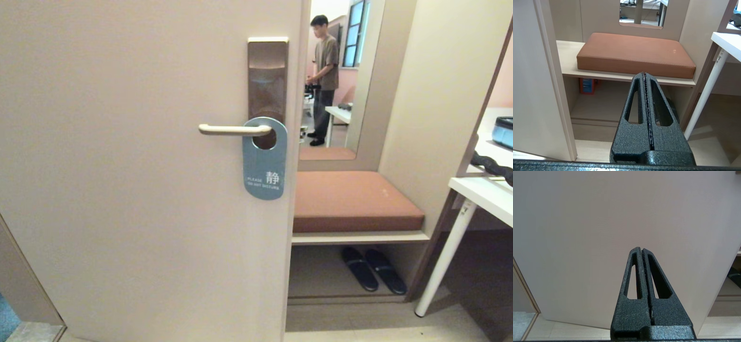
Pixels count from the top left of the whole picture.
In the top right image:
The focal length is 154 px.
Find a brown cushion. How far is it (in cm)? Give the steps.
Location: (635, 53)
Opposite edges: (580, 50), (691, 60)
Apparent size = sqrt((691 - 580)^2 + (60 - 50)^2) = 111 px
True size ≈ 68.1 cm
Distance from the camera = focal length * true size / apparent size = 154 * 68.1 / 111 = 94.5 cm
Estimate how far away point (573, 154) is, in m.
0.854
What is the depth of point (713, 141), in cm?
109.7
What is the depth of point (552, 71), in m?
0.545
